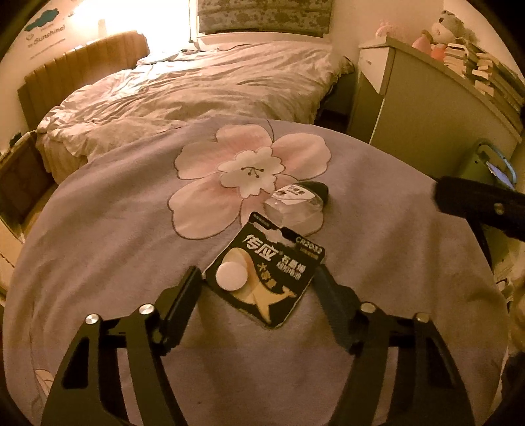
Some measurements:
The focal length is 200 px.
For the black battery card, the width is 5.7 centimeters.
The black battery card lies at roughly 12.4 centimeters from the camera.
